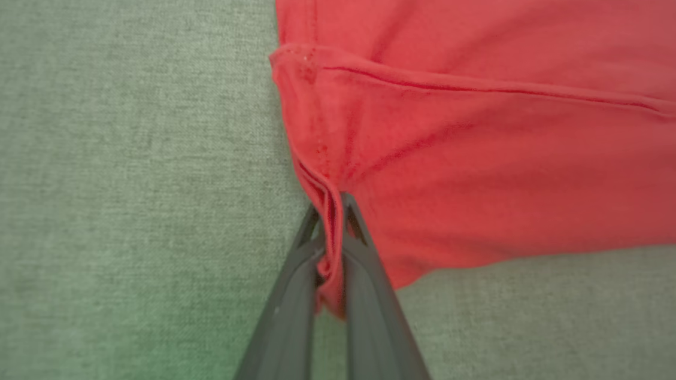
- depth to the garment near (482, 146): 119 millimeters
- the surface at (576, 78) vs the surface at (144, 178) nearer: The surface at (144, 178)
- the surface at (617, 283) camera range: 116 millimeters
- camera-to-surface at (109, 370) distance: 79 millimeters
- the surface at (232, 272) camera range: 92 millimeters
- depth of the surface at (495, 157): 118 millimeters
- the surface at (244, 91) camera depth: 109 millimeters
